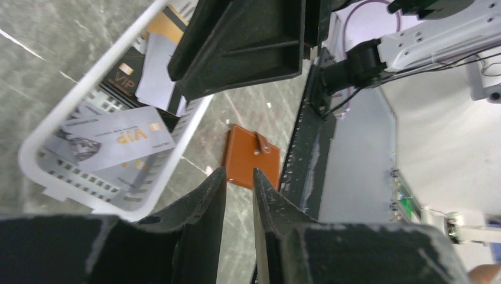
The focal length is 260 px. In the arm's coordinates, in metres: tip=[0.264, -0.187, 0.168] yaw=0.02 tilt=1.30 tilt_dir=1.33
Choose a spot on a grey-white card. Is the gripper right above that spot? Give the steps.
Grey-white card: at (113, 138)
Spot straight below the gripper: (154, 190)
Error right in the picture ≈ -0.038 m
Error up in the picture ≈ 0.046 m
Picture right, in the arm's axes = (cos(yaw), sin(yaw)) = (cos(0.02), sin(0.02)) = (1.000, 0.020)
Picture up, in the arm's axes = (-sin(yaw), cos(yaw)) = (-0.020, 1.000)
Move = error right · picture right + error up · picture up = -0.038 · (1.000, 0.020) + 0.046 · (-0.020, 1.000) = (-0.039, 0.045) m
Target = tip + move = (0.264, -0.187) + (-0.039, 0.045) = (0.225, -0.142) m
Length of the move = √((-0.039)² + 0.045²) = 0.060 m
Lined up (within 0.02 m)? 0.060 ≥ 0.02, so no
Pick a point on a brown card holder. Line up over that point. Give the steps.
Brown card holder: at (251, 153)
Spot straight below the gripper: (154, 190)
Error right in the picture ≈ 0.148 m
Error up in the picture ≈ 0.071 m
Picture right, in the arm's axes = (cos(yaw), sin(yaw)) = (cos(0.02), sin(0.02)) = (1.000, 0.020)
Picture up, in the arm's axes = (-sin(yaw), cos(yaw)) = (-0.020, 1.000)
Move = error right · picture right + error up · picture up = 0.148 · (1.000, 0.020) + 0.071 · (-0.020, 1.000) = (0.147, 0.074) m
Target = tip + move = (0.264, -0.187) + (0.147, 0.074) = (0.411, -0.113) m
Length of the move = √(0.147² + 0.074²) = 0.165 m
Lined up to begin with (within 0.02 m)? 0.165 ≥ 0.02, so no
